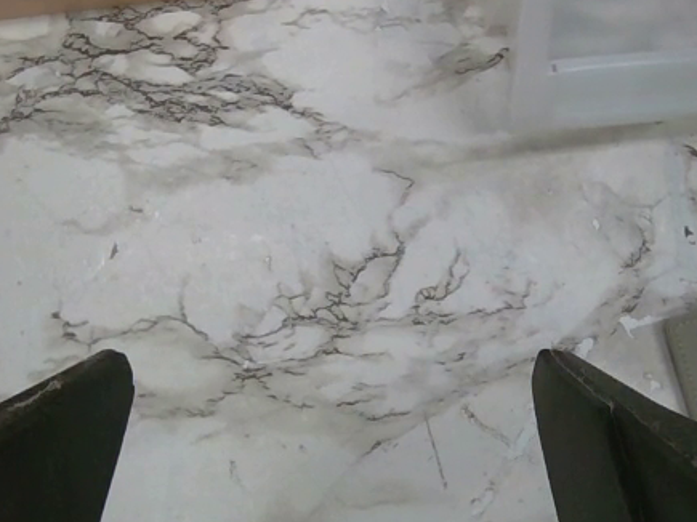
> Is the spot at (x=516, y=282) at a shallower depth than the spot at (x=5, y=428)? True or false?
False
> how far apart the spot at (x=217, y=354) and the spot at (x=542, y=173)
Looks like 156 mm.
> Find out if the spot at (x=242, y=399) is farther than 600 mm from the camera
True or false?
False
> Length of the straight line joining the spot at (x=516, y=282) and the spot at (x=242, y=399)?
123 mm
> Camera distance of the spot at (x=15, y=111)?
Close to 299 mm.
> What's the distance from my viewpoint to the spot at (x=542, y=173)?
Looks like 291 mm.
